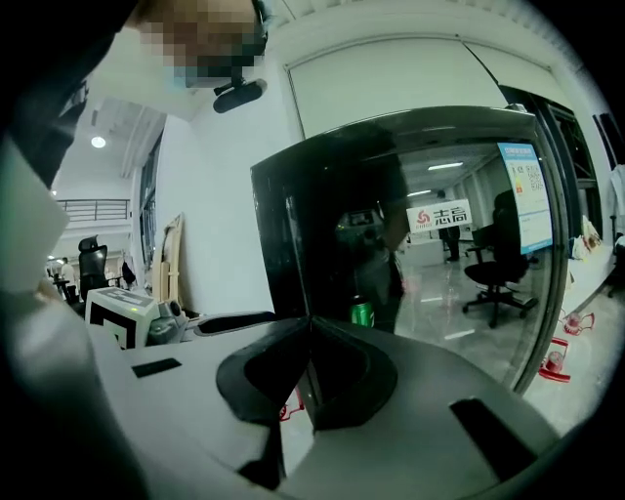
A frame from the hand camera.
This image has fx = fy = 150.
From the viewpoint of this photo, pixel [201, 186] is 108.4 centimeters away.
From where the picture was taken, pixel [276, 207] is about 16.2 centimeters away.
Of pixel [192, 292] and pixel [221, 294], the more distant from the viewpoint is pixel [192, 292].
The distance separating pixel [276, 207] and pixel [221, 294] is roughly 125.6 centimeters.
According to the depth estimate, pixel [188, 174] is 116.9 centimeters from the camera.
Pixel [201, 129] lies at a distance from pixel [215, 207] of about 102.1 centimeters.
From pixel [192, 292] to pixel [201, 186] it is 108.8 centimeters.
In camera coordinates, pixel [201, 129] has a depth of 108.0 centimeters.
